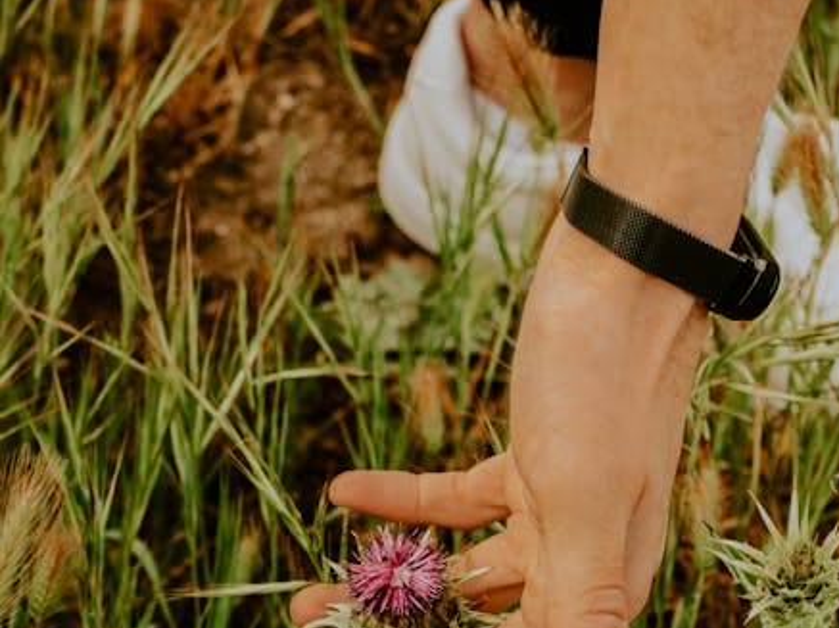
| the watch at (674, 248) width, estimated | 1.6 cm |
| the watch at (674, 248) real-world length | 7.2 cm |
